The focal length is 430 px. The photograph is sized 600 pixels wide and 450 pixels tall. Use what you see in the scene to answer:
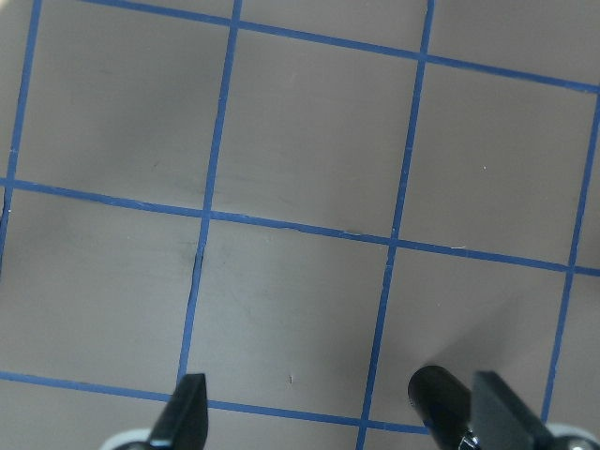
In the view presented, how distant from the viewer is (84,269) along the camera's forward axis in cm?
53.7

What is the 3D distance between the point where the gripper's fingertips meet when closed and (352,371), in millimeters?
424

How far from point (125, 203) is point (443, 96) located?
424 mm

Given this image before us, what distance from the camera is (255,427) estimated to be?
1.821ft

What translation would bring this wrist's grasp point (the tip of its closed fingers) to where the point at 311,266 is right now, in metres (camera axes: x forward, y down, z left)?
(0.392, -0.004, 0.002)

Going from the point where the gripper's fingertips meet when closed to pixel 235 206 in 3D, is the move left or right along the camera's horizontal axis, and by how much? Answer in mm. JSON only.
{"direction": "left", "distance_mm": 98}

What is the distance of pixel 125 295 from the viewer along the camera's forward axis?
54.1 centimetres

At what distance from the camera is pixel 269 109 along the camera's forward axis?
21.41 inches

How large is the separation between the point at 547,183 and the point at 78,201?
599mm

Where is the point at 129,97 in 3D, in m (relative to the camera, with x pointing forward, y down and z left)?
(0.534, -0.156, 0.215)

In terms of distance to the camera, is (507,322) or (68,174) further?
(507,322)

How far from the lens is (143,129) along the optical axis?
0.536 meters

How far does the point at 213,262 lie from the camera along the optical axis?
0.546 metres

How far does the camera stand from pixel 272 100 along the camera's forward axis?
0.544m

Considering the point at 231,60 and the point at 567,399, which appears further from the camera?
the point at 567,399

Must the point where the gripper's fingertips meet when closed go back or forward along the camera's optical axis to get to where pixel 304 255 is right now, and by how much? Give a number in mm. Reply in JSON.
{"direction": "forward", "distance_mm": 391}

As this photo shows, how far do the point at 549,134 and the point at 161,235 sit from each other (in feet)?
1.691

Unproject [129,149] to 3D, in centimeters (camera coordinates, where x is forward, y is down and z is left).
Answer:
(53.6, -9.3, 21.5)

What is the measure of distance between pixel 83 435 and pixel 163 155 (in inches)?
14.43

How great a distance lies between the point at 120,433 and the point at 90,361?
9.9 centimetres

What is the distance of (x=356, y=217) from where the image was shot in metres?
0.554

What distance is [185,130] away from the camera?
53.9 cm

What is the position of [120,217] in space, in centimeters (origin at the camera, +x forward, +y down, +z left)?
(53.8, -0.8, 22.8)

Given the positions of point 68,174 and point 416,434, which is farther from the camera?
point 416,434

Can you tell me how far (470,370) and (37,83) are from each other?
656 millimetres
